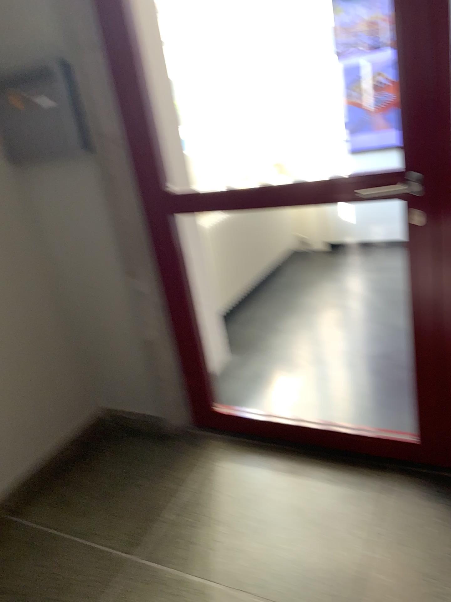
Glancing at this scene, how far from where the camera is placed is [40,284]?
222 cm

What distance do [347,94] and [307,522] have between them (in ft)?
10.9

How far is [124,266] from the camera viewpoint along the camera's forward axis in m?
2.07

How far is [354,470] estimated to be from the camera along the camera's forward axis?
6.30 ft

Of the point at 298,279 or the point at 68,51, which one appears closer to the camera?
the point at 68,51

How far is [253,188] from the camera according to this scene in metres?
1.75

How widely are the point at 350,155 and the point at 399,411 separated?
2.66 metres

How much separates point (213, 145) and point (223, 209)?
7.52 feet

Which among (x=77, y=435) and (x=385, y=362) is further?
(x=385, y=362)

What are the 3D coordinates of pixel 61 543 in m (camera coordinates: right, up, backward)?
(-0.60, -0.89, -1.83)

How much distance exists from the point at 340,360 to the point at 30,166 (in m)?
1.79

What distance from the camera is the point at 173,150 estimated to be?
2.52 metres

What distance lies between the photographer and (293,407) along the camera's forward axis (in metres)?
2.37

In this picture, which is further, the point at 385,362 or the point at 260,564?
the point at 385,362

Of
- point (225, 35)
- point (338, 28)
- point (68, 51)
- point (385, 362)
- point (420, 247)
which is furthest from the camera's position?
point (225, 35)

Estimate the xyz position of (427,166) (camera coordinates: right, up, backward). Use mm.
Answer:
(586, 385, -1464)

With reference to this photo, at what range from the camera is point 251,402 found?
247 cm

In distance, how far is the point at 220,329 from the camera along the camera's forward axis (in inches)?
126

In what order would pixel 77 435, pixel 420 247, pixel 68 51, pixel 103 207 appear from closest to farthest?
pixel 420 247 → pixel 68 51 → pixel 103 207 → pixel 77 435

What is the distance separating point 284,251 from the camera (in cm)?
437

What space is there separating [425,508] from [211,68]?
3451 millimetres

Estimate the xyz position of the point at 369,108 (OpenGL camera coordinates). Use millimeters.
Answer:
(1108, 1484, -3908)

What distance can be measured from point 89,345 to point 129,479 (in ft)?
2.19
